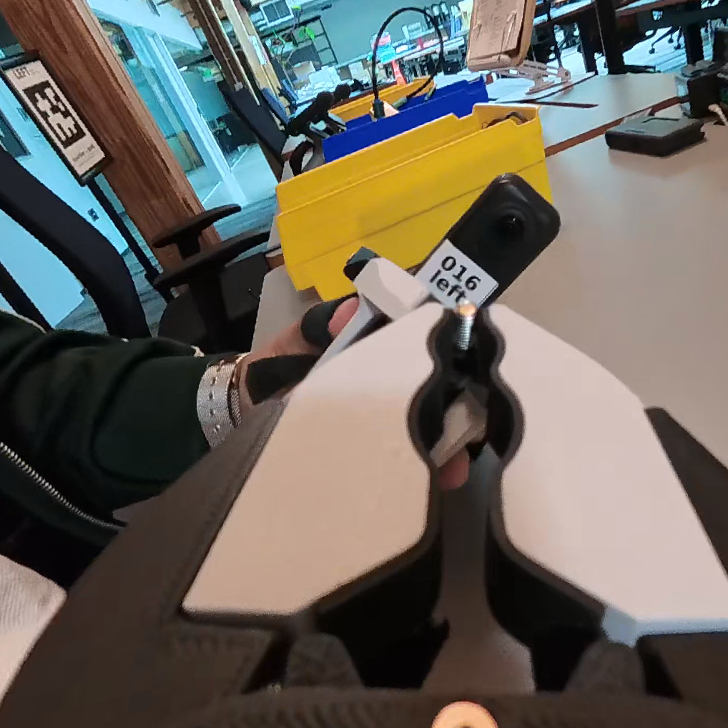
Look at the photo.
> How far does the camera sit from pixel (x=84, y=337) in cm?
42.2 centimeters
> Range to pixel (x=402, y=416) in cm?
9.4 centimeters
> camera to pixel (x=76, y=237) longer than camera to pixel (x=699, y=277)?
yes
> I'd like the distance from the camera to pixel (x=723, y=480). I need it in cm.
7.5 centimeters
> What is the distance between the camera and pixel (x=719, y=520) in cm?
7.0 centimeters
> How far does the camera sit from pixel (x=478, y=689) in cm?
20.3 centimeters
